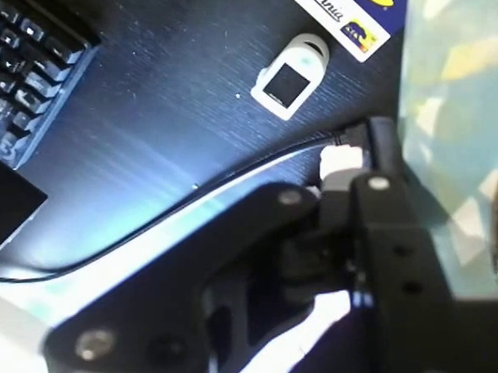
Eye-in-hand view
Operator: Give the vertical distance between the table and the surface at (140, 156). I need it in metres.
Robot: 0.000 m
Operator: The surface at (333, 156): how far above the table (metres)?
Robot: 0.017 m
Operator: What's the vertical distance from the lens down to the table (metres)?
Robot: 0.434 m
